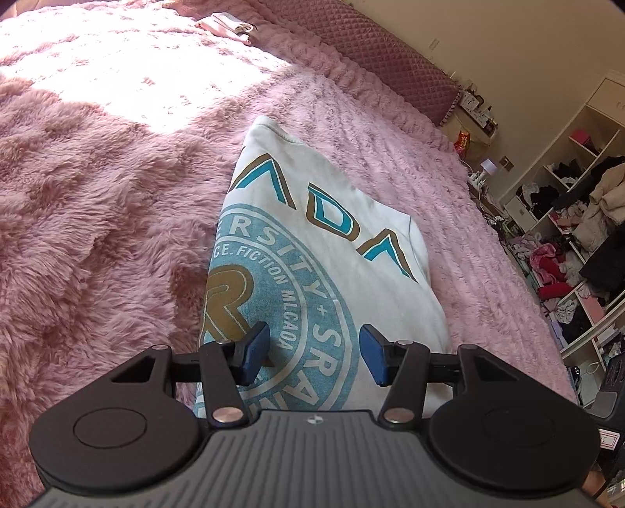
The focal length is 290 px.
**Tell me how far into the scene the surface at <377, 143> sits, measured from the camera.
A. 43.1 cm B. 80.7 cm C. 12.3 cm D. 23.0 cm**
B.

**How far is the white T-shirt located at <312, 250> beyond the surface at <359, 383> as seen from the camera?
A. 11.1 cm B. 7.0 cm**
B.

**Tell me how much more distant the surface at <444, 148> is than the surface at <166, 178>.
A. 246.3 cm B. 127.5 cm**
B.

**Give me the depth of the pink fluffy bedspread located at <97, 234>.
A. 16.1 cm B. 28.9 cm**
A.

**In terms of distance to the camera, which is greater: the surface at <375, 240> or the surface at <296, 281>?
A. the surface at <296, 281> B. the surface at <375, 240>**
B.

